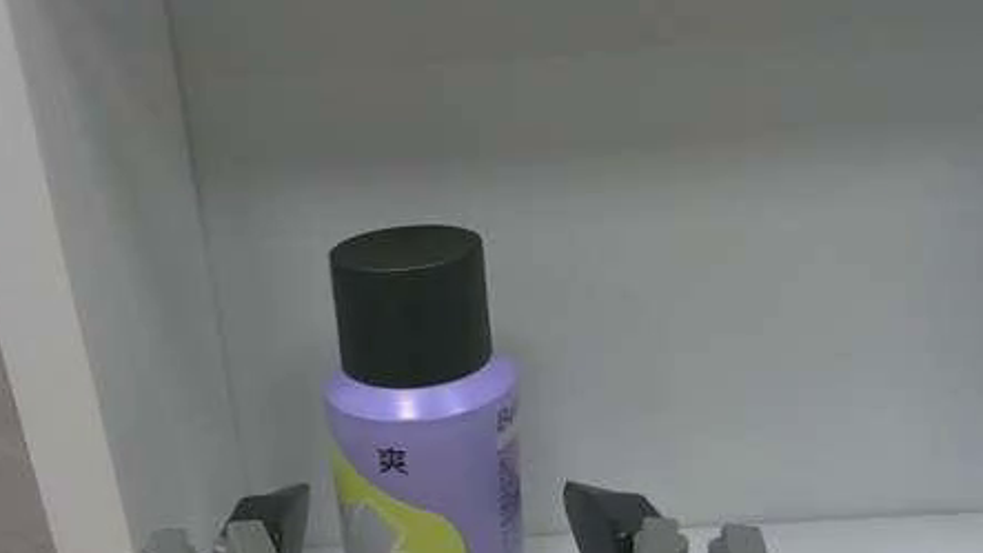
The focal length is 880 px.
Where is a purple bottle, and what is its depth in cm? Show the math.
Location: (422, 398)
Endpoints: (327, 410), (516, 403)
Apparent size = sqrt((516 - 327)^2 + (410 - 403)^2) = 189 px
Physical size: about 4.1 cm
Distance from the camera = focal length * physical size / apparent size = 880 * 4.1 / 189 = 19.1 cm
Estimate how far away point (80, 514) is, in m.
0.18
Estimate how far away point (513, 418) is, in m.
0.20
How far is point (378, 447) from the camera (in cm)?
18.6
